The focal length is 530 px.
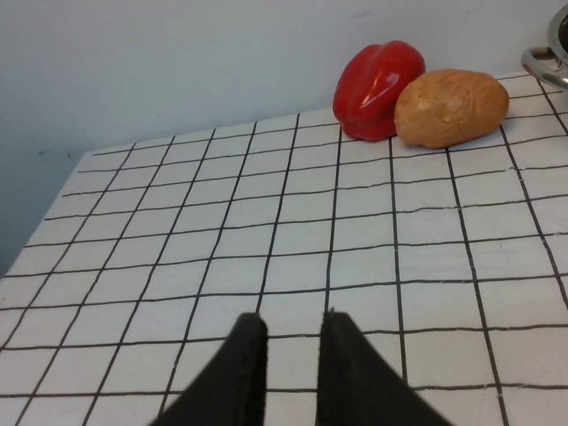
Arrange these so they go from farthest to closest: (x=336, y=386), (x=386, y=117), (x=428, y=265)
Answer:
(x=386, y=117)
(x=428, y=265)
(x=336, y=386)

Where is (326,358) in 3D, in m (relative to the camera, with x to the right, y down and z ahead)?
(0.008, 0.028, 0.101)

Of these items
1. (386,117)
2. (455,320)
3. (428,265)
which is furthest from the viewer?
(386,117)

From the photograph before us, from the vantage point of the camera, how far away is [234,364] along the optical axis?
90mm

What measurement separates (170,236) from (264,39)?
22.2cm

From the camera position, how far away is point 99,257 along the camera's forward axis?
1.490 ft

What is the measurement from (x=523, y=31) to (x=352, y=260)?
1.018ft

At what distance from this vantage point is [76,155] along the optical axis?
0.621 meters

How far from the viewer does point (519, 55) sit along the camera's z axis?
1.759ft

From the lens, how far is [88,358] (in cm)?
36.3

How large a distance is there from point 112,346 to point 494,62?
0.446 meters

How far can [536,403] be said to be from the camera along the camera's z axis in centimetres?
27.0

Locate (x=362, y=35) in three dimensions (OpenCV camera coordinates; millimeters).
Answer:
(77, -175, 530)

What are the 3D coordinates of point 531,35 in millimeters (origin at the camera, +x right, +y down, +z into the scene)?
(239, -172, 523)

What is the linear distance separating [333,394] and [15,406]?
32.1 cm

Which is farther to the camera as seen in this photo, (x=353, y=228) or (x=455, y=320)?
(x=353, y=228)

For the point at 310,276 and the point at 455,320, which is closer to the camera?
the point at 455,320

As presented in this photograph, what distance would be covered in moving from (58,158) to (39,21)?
0.161 metres

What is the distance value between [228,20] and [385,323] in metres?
0.340

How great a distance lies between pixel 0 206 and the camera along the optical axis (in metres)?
0.670

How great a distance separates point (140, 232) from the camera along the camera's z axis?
471 mm

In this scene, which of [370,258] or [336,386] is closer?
[336,386]

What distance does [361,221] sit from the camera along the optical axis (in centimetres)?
41.4
